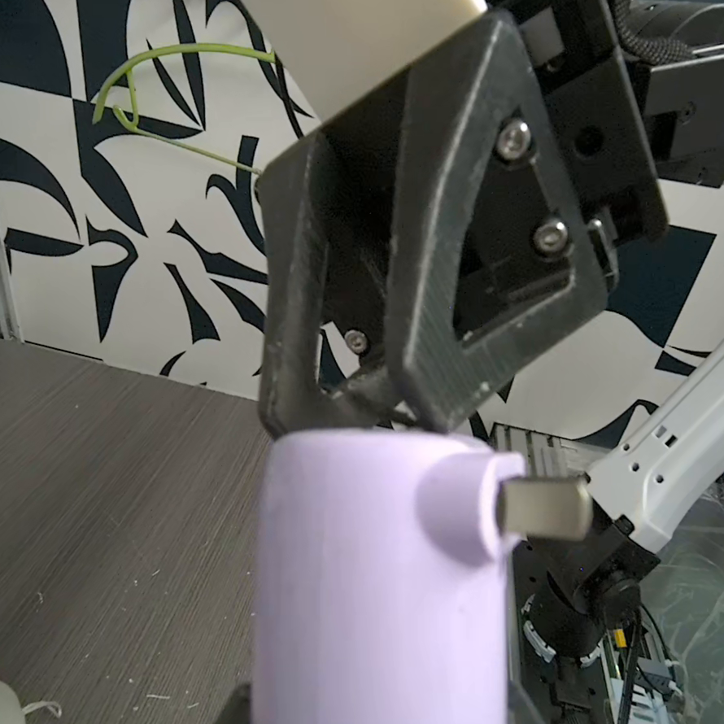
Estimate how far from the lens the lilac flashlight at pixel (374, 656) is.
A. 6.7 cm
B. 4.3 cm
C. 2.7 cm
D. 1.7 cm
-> A
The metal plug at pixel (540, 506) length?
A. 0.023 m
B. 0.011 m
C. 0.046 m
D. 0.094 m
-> B
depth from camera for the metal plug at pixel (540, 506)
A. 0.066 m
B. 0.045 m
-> A
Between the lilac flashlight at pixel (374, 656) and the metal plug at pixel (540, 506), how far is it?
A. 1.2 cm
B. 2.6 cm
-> B
